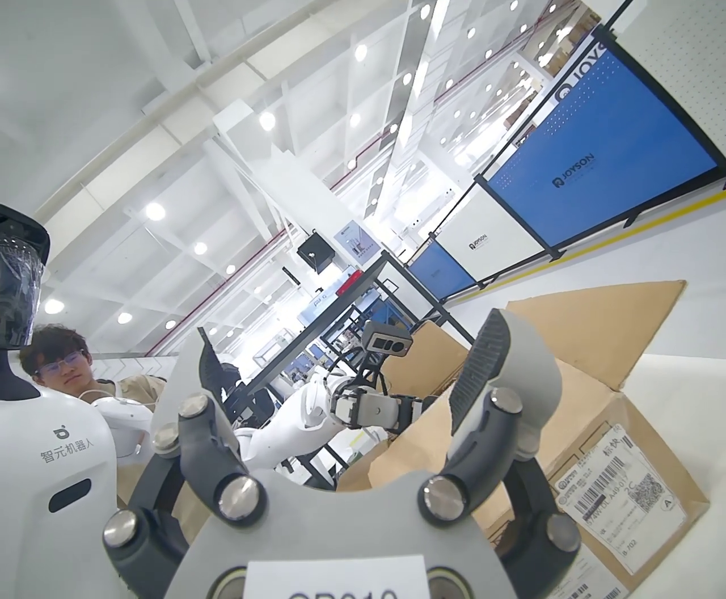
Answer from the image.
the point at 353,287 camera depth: 109.2 cm
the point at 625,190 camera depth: 180.4 cm
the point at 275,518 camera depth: 6.0 cm
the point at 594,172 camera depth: 187.3 cm
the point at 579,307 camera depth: 32.8 cm
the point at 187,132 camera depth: 341.5 cm
